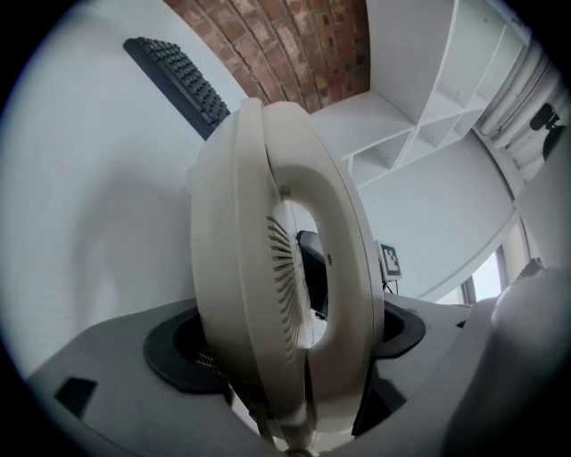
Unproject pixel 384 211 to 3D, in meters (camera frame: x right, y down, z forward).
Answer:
(0.605, -0.104, 0.751)

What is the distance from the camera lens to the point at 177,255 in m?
0.111

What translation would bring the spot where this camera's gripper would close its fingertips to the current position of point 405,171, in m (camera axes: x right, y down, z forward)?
(0.794, -0.442, 0.608)

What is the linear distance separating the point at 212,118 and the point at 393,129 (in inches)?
18.31

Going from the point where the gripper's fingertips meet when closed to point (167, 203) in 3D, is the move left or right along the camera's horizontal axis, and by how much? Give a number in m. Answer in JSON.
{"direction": "left", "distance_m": 0.128}

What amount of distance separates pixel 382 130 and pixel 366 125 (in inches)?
2.02

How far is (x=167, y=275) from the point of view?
0.318 feet

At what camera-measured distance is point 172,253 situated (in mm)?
107

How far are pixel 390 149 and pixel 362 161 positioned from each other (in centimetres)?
14.3

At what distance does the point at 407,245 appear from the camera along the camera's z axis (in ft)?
2.228

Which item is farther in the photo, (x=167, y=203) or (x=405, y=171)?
(x=405, y=171)

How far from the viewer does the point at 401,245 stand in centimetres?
68.9

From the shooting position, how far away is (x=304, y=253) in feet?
0.545

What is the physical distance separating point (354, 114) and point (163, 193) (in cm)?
53.1

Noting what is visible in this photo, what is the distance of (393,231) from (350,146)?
65.9cm

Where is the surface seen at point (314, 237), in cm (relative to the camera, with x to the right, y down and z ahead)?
(3.4, 1.2, 17.3)

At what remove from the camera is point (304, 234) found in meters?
0.172

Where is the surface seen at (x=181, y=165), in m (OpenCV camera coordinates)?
(-0.125, -0.074, 0.127)

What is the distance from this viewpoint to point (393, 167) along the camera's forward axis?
0.494 meters

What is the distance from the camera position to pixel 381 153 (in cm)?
51.6

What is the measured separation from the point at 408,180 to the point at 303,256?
1.020 m
